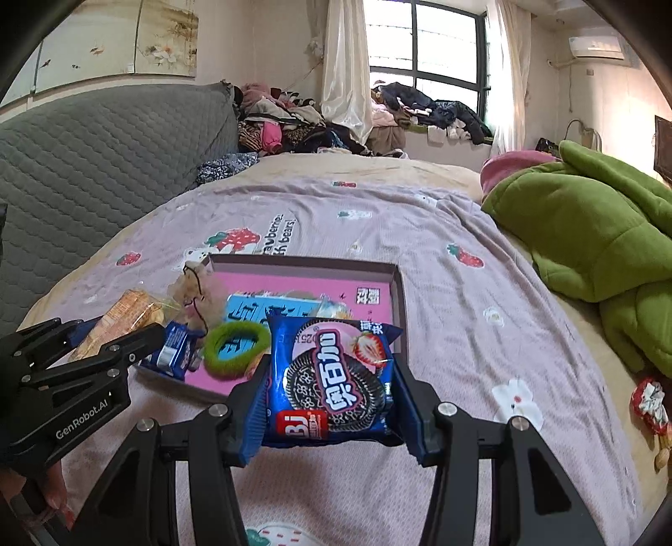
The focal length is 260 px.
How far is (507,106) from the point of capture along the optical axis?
5.168ft

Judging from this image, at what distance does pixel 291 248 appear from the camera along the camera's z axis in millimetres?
457

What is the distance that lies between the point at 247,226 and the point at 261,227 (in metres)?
0.037

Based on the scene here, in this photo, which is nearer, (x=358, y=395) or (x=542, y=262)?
(x=358, y=395)

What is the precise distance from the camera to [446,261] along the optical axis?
1.337ft

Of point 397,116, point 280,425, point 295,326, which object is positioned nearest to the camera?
point 280,425

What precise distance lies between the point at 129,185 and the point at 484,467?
1136 millimetres

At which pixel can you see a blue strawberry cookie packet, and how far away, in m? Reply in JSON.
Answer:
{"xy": [331, 377], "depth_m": 0.097}

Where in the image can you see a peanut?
(664, 455)

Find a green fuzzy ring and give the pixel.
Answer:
(237, 346)

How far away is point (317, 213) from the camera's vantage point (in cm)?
56.3

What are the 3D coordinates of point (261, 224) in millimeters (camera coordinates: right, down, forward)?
(-157, -151, 531)

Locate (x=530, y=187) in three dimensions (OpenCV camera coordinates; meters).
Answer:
(0.451, -0.242, 0.426)

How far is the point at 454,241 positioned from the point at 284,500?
1.599ft

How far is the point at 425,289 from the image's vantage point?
362 millimetres

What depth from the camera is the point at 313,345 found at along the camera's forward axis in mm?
106

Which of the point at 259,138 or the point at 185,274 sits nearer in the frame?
the point at 185,274

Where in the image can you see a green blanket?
(589, 227)

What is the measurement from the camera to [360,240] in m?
0.470

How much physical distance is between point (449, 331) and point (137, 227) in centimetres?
81.4

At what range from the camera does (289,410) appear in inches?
3.46
